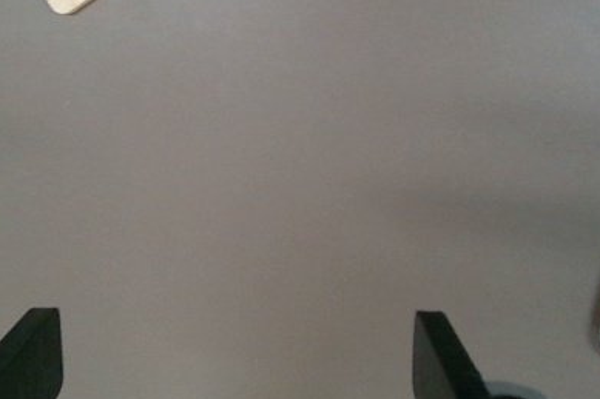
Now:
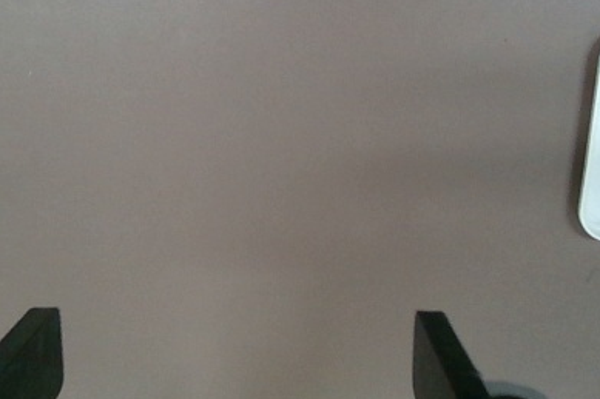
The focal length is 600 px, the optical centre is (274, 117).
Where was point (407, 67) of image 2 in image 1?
[443, 155]
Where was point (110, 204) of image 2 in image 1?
[124, 243]
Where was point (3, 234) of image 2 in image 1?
[16, 256]
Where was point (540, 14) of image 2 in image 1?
[589, 122]
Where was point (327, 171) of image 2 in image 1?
[346, 247]
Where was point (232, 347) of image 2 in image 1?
out of view
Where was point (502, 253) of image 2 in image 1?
[514, 359]
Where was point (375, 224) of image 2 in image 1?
[387, 307]
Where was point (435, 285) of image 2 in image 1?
hidden
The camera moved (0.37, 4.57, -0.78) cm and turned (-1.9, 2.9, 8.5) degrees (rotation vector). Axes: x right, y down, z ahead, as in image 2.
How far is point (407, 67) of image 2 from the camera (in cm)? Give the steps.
Same point in image 1: (443, 155)
Lens distortion: small
Corrected for the turn = (443, 155) rotated by (1.9, -2.9, -8.5) degrees = (413, 112)
Shift in y = 112 − 67 = 45 px
Pixels from centre = 112 − 117 = -5 px
Depth = (focal length × move down − pixels from centre × move ahead) / shift = (600 × 4.57 − (-5) × (-0.78)) / 45 = (2742 − 3.9) / 45 = 2738.1 / 45 = 60.8 cm
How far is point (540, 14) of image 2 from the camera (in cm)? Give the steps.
Same point in image 1: (589, 122)
Lens distortion: small
Corrected for the turn = (589, 122) rotated by (1.9, -2.9, -8.5) degrees = (548, 59)
Shift in y = 59 − 14 = 45 px
Pixels from centre = 59 − 117 = -58 px
Depth = (focal length × move down − pixels from centre × move ahead) / shift = (600 × 4.57 − (-58) × (-0.78)) / 45 = (2742 − 45.24) / 45 = 2696.76 / 45 = 59.9 cm
